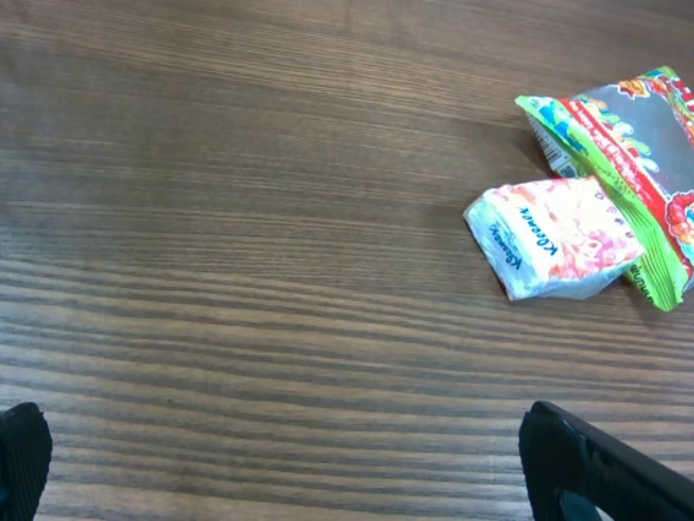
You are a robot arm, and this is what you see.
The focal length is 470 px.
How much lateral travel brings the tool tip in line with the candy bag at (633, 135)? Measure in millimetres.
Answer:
187 mm right
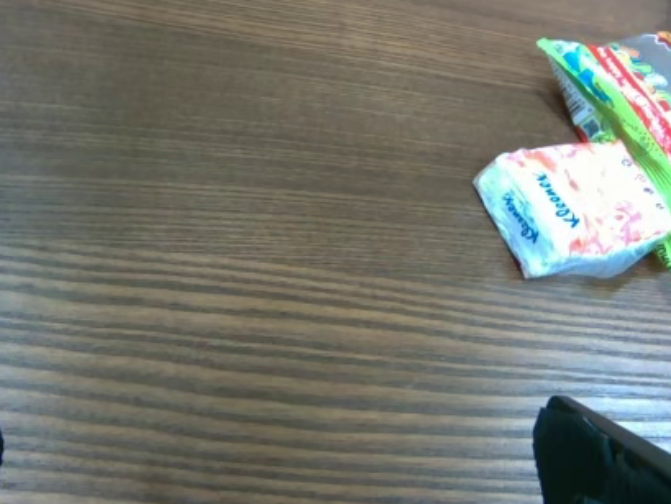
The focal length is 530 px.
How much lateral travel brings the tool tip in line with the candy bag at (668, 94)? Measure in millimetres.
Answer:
190 mm right
